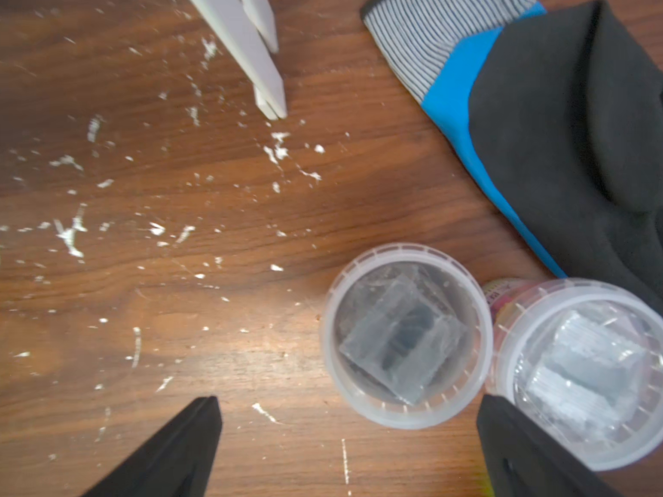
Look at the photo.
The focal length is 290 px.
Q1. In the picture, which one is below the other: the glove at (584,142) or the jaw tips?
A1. the jaw tips

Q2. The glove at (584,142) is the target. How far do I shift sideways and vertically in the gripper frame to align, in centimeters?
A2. right 12.6 cm, up 6.7 cm

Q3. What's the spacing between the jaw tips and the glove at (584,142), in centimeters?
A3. 17.6 cm

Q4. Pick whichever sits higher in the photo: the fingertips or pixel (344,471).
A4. the fingertips

